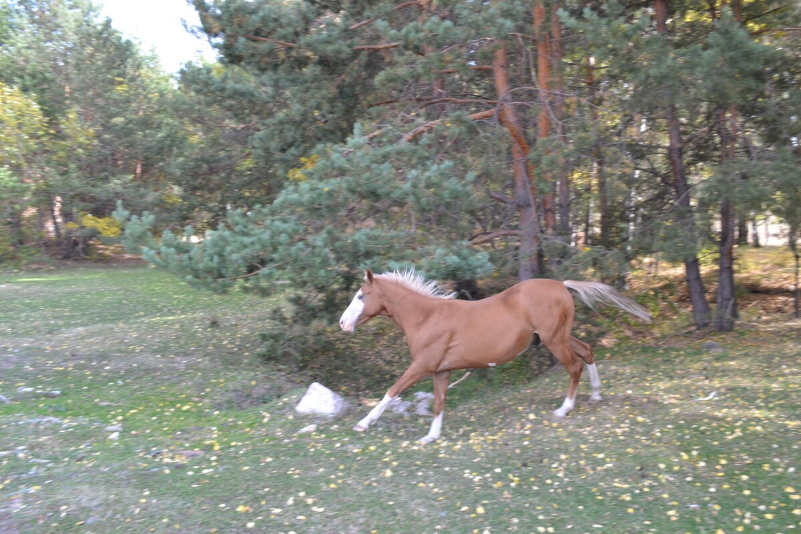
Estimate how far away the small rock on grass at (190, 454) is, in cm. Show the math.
Edges: (177, 453), (203, 453)
Physical size ≈ 28.5 cm
Apparent size = 203 - 177 = 26 px
Focal length ≈ 590 px
Depth = focal length * physical size / apparent size = 590 * 28.5 / 26 = 646.7 cm
